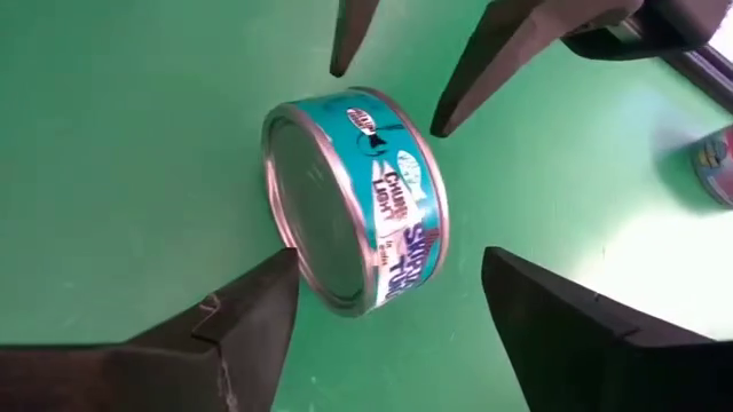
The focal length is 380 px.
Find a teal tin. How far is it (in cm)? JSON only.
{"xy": [355, 181], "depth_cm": 10.8}
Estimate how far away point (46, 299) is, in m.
0.13
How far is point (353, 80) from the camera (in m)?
0.23
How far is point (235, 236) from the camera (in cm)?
16.8
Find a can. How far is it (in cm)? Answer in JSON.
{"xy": [714, 148], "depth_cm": 36.2}
